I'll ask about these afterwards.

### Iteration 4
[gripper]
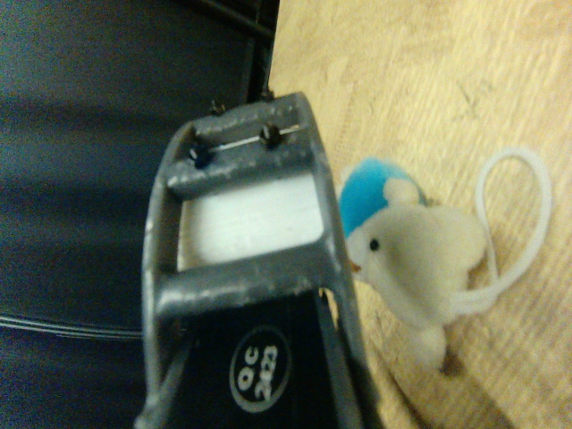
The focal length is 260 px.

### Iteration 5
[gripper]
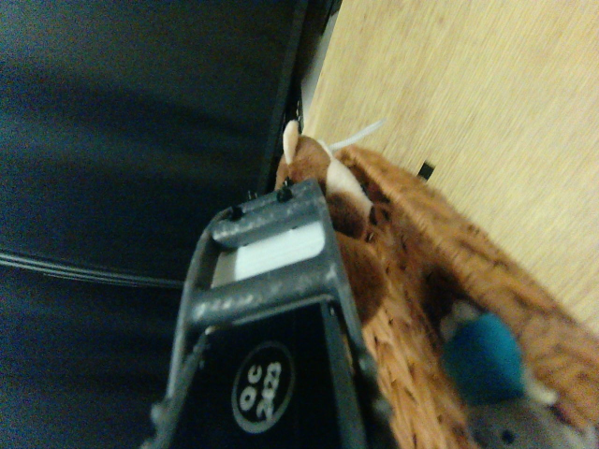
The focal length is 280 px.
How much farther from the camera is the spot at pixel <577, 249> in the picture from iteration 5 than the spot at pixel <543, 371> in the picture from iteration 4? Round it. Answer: 7 cm

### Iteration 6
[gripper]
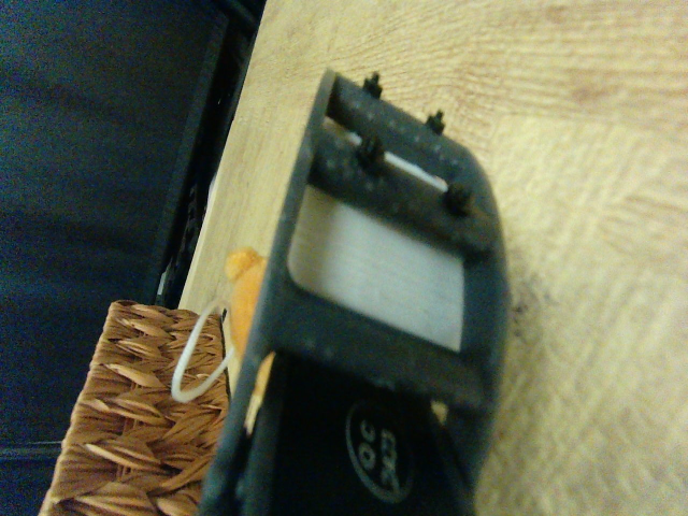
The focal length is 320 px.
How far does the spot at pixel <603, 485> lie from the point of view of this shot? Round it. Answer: 4 cm
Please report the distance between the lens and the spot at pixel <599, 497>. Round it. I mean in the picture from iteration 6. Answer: 4 cm
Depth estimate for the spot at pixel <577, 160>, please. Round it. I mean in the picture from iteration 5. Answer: 12 cm
